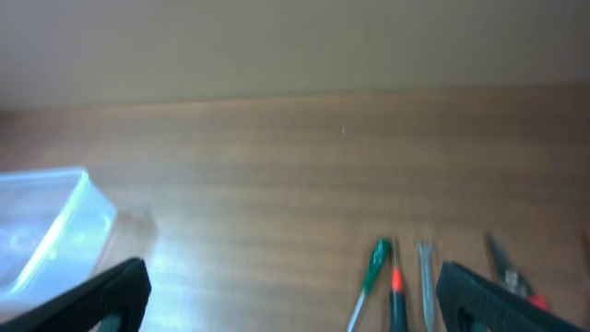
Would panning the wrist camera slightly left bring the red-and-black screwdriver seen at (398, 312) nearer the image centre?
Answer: no
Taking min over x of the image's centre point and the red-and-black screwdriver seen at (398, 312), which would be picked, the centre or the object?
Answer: the centre
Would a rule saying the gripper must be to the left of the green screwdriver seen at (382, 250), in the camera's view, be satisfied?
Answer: yes
